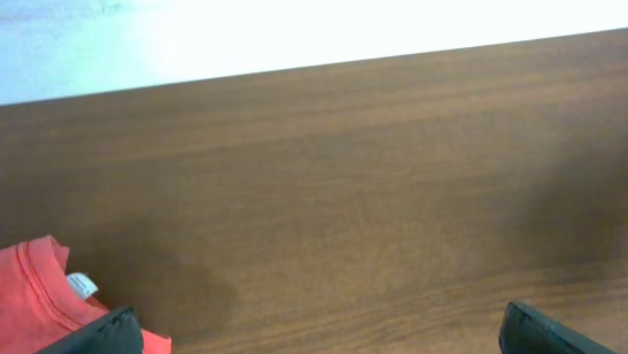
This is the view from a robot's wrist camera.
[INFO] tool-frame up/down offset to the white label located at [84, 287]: down by 0.129 metres
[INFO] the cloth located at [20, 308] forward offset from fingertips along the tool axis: 0.144 metres
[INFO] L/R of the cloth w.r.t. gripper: left
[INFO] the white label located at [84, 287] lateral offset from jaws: left by 0.194 metres
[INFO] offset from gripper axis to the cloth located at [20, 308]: left by 0.233 metres / down by 0.132 metres
